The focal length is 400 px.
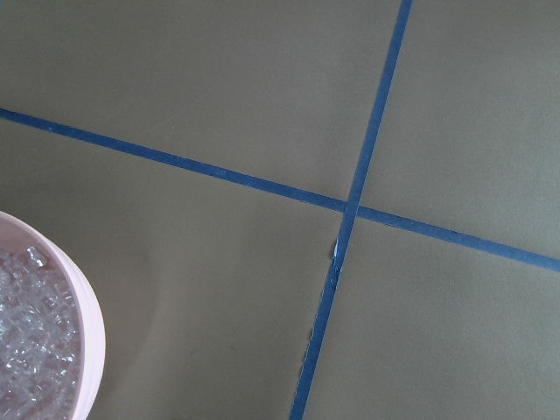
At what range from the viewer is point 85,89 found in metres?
0.388

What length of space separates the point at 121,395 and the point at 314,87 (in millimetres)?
313

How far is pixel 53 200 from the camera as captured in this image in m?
0.363

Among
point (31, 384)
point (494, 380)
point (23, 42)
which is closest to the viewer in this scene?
point (31, 384)

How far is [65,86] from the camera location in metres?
0.390

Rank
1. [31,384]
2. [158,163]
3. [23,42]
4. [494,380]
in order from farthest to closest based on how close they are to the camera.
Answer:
1. [23,42]
2. [158,163]
3. [494,380]
4. [31,384]

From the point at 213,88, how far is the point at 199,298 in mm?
195

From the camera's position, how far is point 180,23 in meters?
0.402

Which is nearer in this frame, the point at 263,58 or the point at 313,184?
the point at 313,184

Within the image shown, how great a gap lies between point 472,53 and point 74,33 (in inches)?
15.32

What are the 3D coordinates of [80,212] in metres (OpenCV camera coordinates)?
(-0.178, 0.003, 0.359)

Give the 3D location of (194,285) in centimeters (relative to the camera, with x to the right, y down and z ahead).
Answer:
(-7.3, 6.5, 34.1)

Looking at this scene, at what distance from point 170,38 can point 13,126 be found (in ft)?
0.560

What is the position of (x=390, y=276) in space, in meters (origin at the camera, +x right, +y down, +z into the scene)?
(0.092, 0.057, 0.338)

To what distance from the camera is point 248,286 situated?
0.340 metres

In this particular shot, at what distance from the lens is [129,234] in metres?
0.353

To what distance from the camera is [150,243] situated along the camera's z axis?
351 mm

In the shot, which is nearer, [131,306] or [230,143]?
[131,306]

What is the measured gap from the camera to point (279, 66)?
0.387 meters

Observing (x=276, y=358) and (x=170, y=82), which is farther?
(x=170, y=82)

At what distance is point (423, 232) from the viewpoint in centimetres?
34.6

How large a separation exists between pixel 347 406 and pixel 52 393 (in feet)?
0.710

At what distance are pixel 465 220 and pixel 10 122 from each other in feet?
1.398
